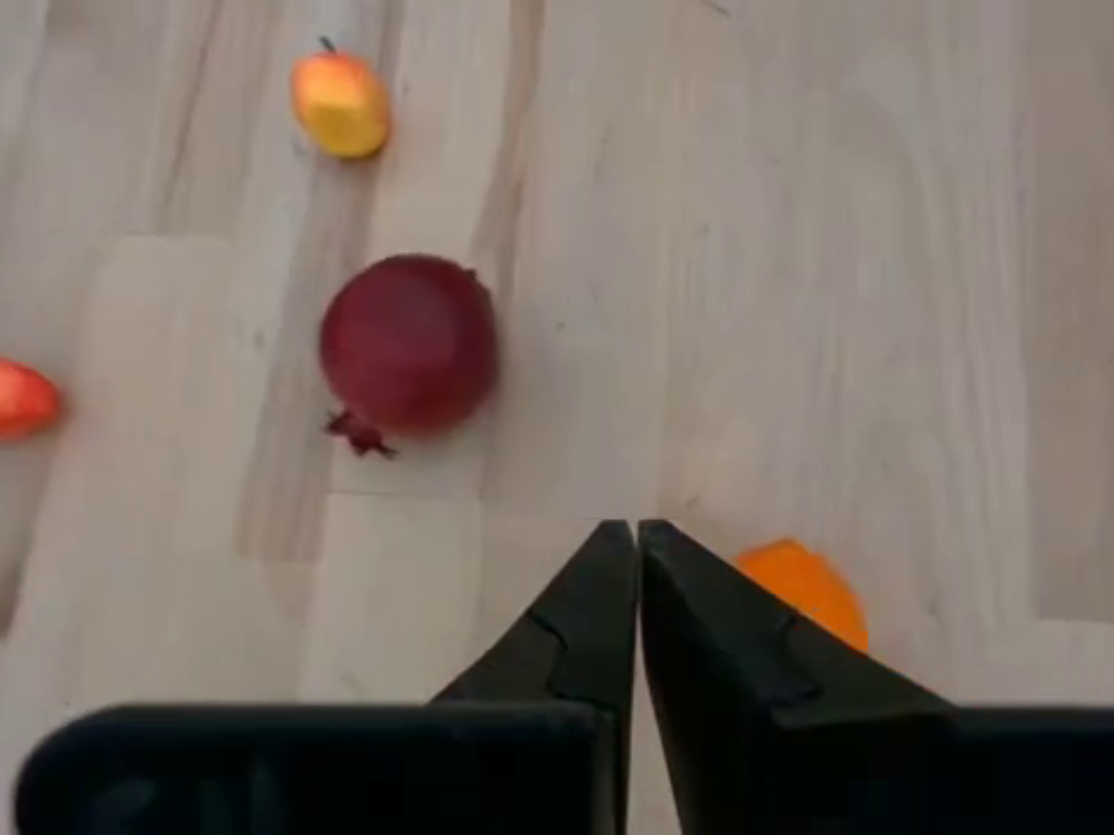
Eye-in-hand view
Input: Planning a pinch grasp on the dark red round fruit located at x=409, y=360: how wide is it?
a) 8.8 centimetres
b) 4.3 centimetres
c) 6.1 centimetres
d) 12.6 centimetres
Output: b
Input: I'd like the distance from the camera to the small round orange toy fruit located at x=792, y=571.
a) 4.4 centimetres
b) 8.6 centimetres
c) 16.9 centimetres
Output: c
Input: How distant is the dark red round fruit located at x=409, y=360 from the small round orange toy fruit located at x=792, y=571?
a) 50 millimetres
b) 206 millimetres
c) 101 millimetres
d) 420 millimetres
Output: c
